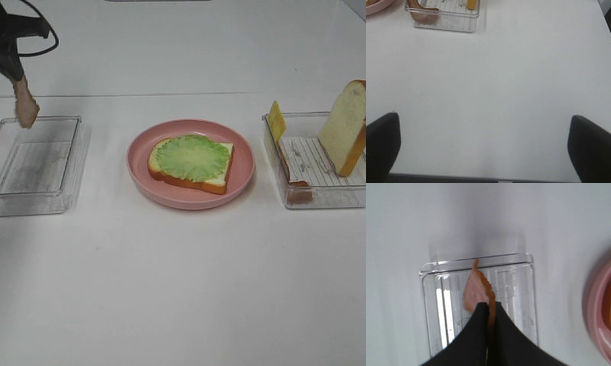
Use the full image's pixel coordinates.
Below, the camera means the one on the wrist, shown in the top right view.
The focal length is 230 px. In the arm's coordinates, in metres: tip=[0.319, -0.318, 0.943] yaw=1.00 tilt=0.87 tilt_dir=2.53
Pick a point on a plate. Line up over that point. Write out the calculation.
Plate: at (368, 10)
Spot straight below the gripper: (474, 171)
Gap right in the picture ≈ -0.199 m
Gap up in the picture ≈ 0.274 m
Picture right, in the arm's axes = (cos(yaw), sin(yaw)) = (cos(1.00), sin(1.00)) = (0.540, 0.841)
Picture up, in the arm's axes = (-sin(yaw), cos(yaw)) = (-0.841, 0.540)
Move = gap right × picture right + gap up × picture up = -0.199 × (0.540, 0.841) + 0.274 × (-0.841, 0.540) = (-0.338, -0.019) m
Goal = tip + move = (0.319, -0.318) + (-0.338, -0.019) = (-0.019, -0.337) m
Length of the move = √((-0.338)² + (-0.019)²) = 0.339 m
Lined up already (within 0.02 m)? 0.339 ≥ 0.02, so no
